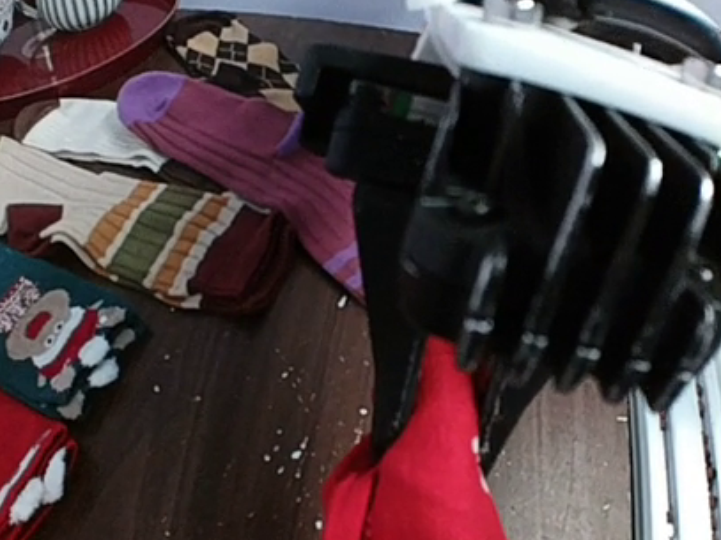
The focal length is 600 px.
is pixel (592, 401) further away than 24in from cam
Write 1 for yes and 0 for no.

0

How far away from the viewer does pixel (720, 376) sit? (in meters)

Close to 0.336m.

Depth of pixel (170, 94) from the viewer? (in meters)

I'd estimate 0.466m.

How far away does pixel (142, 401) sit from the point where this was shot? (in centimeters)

That's 32.0cm.

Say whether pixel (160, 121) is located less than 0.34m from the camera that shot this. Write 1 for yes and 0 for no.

0

